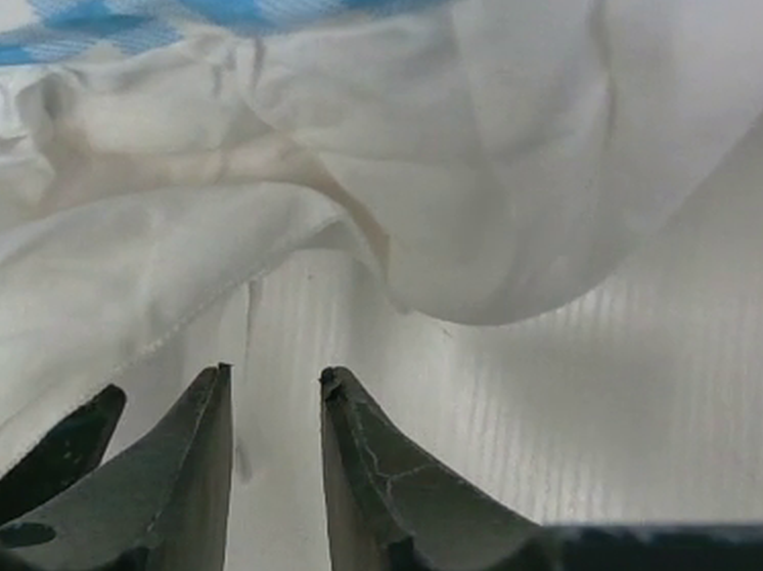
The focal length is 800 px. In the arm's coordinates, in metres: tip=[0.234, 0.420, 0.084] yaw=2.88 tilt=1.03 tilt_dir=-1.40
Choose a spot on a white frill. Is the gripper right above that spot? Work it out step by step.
White frill: pixel (246, 205)
Where the gripper would land: (430, 358)
Error right in the image: about 0.008 m (measured in the arm's xy plane; from this camera angle, the point appears left of the landing spot)
Error up in the image: about 0.030 m
Image right, in the arm's axes = (cos(yaw), sin(yaw)) = (cos(2.88), sin(2.88)) = (-0.966, 0.259)
Image up, in the arm's axes = (-sin(yaw), cos(yaw)) = (-0.259, -0.966)
Move = error right * image right + error up * image up = 0.008 * (-0.966, 0.259) + 0.030 * (-0.259, -0.966) = (-0.015, -0.027) m
Target = tip + move = (0.234, 0.420) + (-0.015, -0.027) = (0.219, 0.393) m
Distance to move = sqrt((-0.015)^2 + (-0.027)^2) = 0.031 m
Lined up (within 0.02 m)? 0.031 >= 0.02, so no
